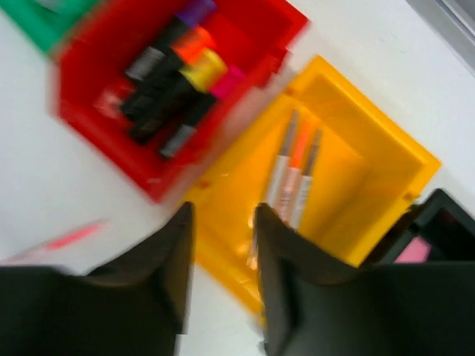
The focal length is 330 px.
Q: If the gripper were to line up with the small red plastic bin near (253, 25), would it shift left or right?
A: I'm going with right.
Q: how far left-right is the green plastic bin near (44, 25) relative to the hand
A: Should be 14.6 cm to the left.
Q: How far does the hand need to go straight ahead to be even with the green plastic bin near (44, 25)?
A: Approx. 17.3 cm.
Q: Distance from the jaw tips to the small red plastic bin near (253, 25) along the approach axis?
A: Around 18.7 cm to go.
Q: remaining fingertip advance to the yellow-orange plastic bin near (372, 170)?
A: Looks like 10.5 cm.
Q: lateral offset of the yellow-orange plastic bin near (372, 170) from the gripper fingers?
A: Maybe 13.2 cm to the right.
